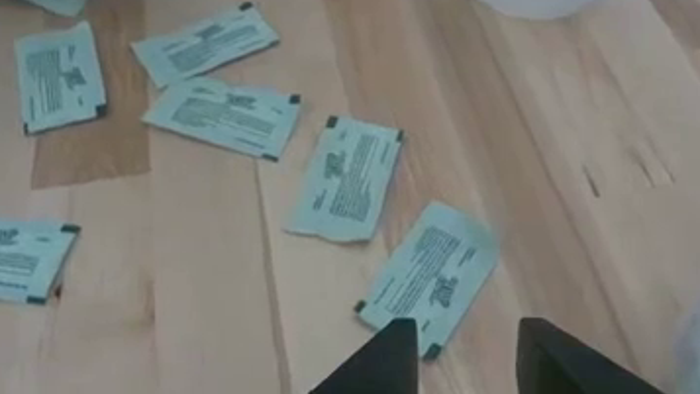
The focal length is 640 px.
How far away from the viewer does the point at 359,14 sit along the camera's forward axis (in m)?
0.333

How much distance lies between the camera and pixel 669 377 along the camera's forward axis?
21.5 cm

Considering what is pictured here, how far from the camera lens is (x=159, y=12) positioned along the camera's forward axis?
0.334 m

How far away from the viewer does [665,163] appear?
0.897ft

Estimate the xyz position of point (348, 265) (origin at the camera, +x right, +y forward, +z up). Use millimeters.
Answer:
(0, 246, -27)

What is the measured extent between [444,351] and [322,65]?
0.153 meters

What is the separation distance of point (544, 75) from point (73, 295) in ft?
0.745

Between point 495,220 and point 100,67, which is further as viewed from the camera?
point 100,67

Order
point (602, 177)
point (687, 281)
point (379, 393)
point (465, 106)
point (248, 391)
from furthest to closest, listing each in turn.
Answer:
point (465, 106) > point (602, 177) > point (687, 281) > point (248, 391) > point (379, 393)

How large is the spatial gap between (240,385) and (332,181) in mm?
91

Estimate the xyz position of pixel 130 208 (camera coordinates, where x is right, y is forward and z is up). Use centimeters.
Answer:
(-8.7, 26.3, -0.5)

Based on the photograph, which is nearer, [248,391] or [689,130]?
[248,391]

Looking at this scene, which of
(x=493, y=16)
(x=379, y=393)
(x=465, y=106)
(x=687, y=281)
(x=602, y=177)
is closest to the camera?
(x=379, y=393)

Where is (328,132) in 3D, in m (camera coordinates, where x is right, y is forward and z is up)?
(-0.009, 0.285, 0.028)

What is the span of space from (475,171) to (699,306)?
0.341 ft

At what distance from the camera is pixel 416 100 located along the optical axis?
0.296m

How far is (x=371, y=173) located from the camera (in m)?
0.270

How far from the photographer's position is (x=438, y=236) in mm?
252

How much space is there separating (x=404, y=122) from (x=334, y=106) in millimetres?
33

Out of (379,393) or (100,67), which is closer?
(379,393)

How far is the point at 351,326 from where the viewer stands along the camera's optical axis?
230 mm

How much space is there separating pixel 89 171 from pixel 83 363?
0.086m

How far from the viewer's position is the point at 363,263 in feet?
0.807
